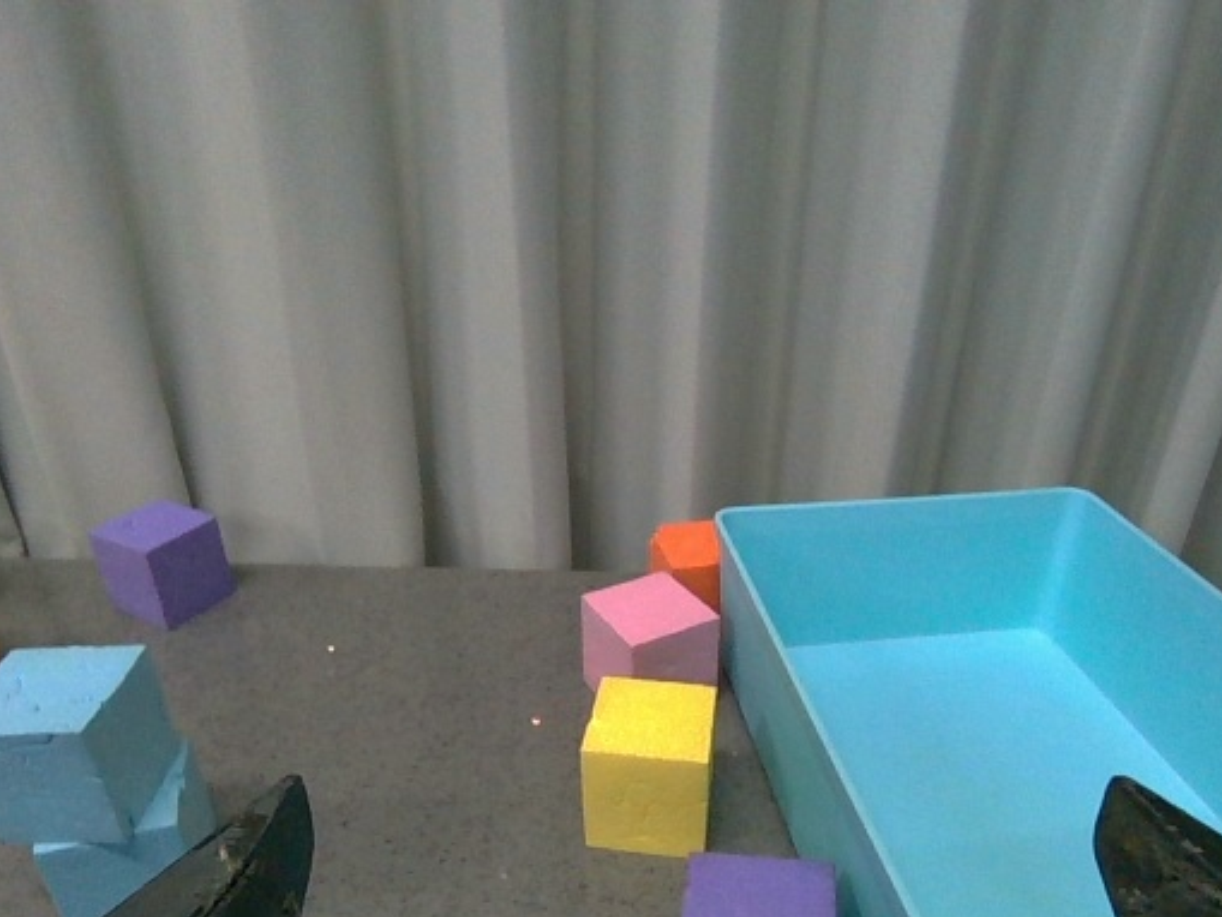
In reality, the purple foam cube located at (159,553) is 84 mm wide.
